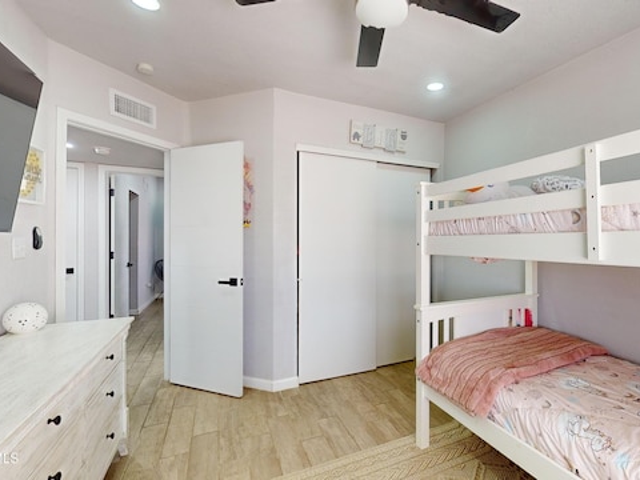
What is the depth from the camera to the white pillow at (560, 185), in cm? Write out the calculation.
Edges: (529, 186), (584, 180)
True size across the view ≈ 24.5 cm
Size in the image = √((584 − 529)² + (186 − 180)²) = 55 px
Focal length ≈ 330 px
Depth = focal length × true size ÷ size in the image = 330 × 24.5 ÷ 55 = 147.0 cm
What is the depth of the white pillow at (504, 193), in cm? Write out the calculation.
Edges: (463, 199), (532, 189)
True size across the view ≈ 37.0 cm
Size in the image = √((532 − 463)² + (199 − 189)²) = 70 px
Depth = focal length × true size ÷ size in the image = 330 × 37.0 ÷ 70 = 174.4 cm
